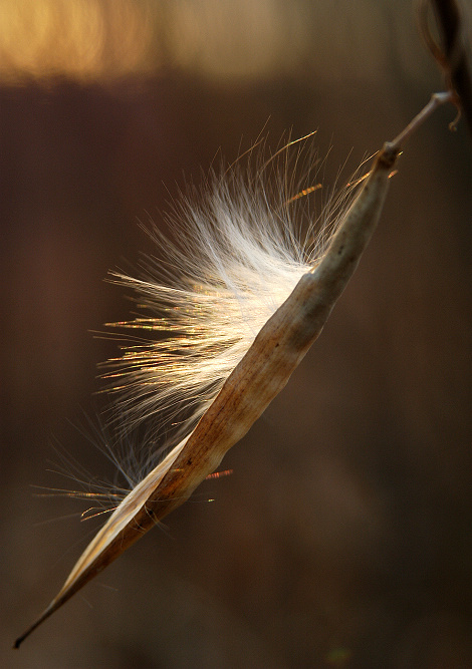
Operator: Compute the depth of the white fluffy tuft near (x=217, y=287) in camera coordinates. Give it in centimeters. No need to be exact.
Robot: approx. 15 cm
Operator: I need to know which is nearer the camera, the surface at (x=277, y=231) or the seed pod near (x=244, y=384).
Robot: the seed pod near (x=244, y=384)
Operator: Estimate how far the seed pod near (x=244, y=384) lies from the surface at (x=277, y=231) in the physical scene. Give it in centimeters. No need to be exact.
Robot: approx. 4 cm
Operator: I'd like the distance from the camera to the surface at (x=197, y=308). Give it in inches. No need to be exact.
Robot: approx. 6 in
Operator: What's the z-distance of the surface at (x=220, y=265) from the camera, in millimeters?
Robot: approx. 148 mm
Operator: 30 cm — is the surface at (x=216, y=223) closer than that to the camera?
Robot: yes
